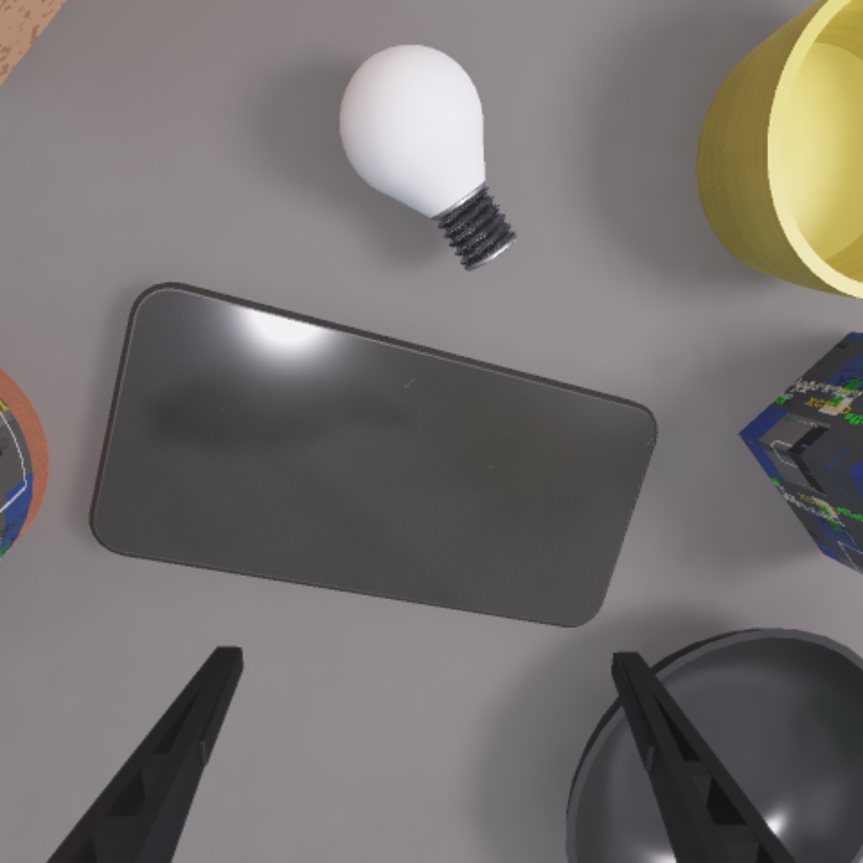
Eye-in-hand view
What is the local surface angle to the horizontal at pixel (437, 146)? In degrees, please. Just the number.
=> 27
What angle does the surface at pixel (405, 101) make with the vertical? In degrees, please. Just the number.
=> 73
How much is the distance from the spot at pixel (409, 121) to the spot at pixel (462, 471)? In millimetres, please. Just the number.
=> 98
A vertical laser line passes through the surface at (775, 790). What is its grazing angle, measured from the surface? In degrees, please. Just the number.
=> 69
